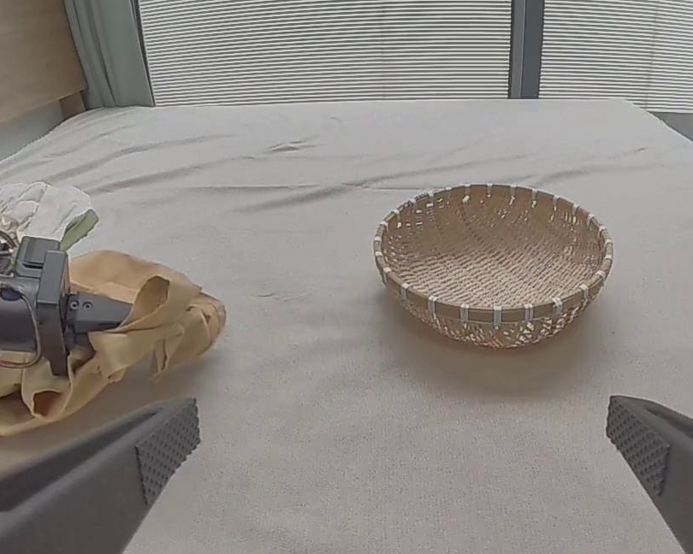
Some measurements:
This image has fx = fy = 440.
The distance between the camera and point (322, 124) comes out to 113.9 centimeters.
From the viewpoint of this photo, point (133, 380) is 46.2 centimeters away.
Between point (605, 304) and point (640, 442), the one that lies farther from the camera is point (605, 304).
Comparing point (102, 109) with point (472, 145), the object at greater depth is point (102, 109).
The distance between the camera and point (491, 141) comes out to 94.9 centimeters.
